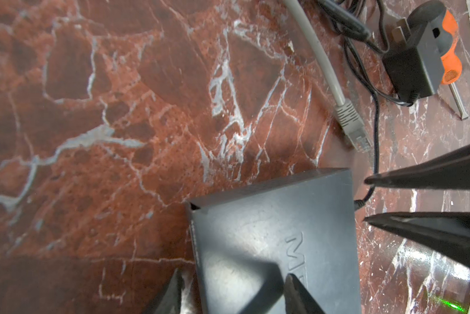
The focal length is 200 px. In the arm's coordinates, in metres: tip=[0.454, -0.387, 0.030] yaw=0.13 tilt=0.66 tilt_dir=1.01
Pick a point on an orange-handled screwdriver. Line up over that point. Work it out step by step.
Orange-handled screwdriver: pixel (449, 59)
Going straight down, the gripper lands at: (231, 286)
Offset right in the picture ≈ 0.248 m
Offset up in the picture ≈ 0.163 m
Picture right, in the arm's axes = (cos(yaw), sin(yaw)) = (cos(0.13), sin(0.13)) = (0.992, 0.130)
Picture up, in the arm's axes = (-sin(yaw), cos(yaw)) = (-0.130, 0.992)
Move = offset right × picture right + offset up × picture up = 0.248 × (0.992, 0.130) + 0.163 × (-0.130, 0.992) = (0.225, 0.194) m
New position = tip + move = (0.454, -0.387) + (0.225, 0.194) = (0.679, -0.193) m
Length of the move = √(0.225² + 0.194²) = 0.297 m
Already lined up (within 0.02 m)? 0.297 ≥ 0.02, so no
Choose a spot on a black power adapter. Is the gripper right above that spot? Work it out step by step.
Black power adapter: pixel (410, 66)
Going straight down, the gripper lands at: (231, 286)
Offset right in the picture ≈ 0.168 m
Offset up in the picture ≈ 0.138 m
Picture right, in the arm's axes = (cos(yaw), sin(yaw)) = (cos(0.13), sin(0.13)) = (0.992, 0.130)
Picture up, in the arm's axes = (-sin(yaw), cos(yaw)) = (-0.130, 0.992)
Move = offset right × picture right + offset up × picture up = 0.168 × (0.992, 0.130) + 0.138 × (-0.130, 0.992) = (0.149, 0.159) m
New position = tip + move = (0.454, -0.387) + (0.149, 0.159) = (0.603, -0.228) m
Length of the move = √(0.149² + 0.159²) = 0.218 m
Lined up (within 0.02 m)? 0.218 ≥ 0.02, so no
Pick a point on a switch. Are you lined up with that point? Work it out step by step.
Switch: pixel (272, 235)
Going straight down, the gripper lands at: (231, 286)
Offset right in the picture ≈ 0.016 m
Offset up in the picture ≈ 0.023 m
Picture right, in the arm's axes = (cos(yaw), sin(yaw)) = (cos(0.13), sin(0.13)) = (0.992, 0.130)
Picture up, in the arm's axes = (-sin(yaw), cos(yaw)) = (-0.130, 0.992)
Move = offset right × picture right + offset up × picture up = 0.016 × (0.992, 0.130) + 0.023 × (-0.130, 0.992) = (0.013, 0.025) m
New position = tip + move = (0.454, -0.387) + (0.013, 0.025) = (0.467, -0.362) m
Length of the move = √(0.013² + 0.025²) = 0.028 m
Lined up (within 0.02 m)? 0.028 ≥ 0.02, so no
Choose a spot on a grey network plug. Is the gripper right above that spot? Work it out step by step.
Grey network plug: pixel (350, 120)
Going straight down, the gripper lands at: (231, 286)
Offset right in the picture ≈ 0.098 m
Offset up in the picture ≈ 0.088 m
Picture right, in the arm's axes = (cos(yaw), sin(yaw)) = (cos(0.13), sin(0.13)) = (0.992, 0.130)
Picture up, in the arm's axes = (-sin(yaw), cos(yaw)) = (-0.130, 0.992)
Move = offset right × picture right + offset up × picture up = 0.098 × (0.992, 0.130) + 0.088 × (-0.130, 0.992) = (0.086, 0.100) m
New position = tip + move = (0.454, -0.387) + (0.086, 0.100) = (0.540, -0.287) m
Length of the move = √(0.086² + 0.100²) = 0.132 m
Lined up (within 0.02 m)? 0.132 ≥ 0.02, so no
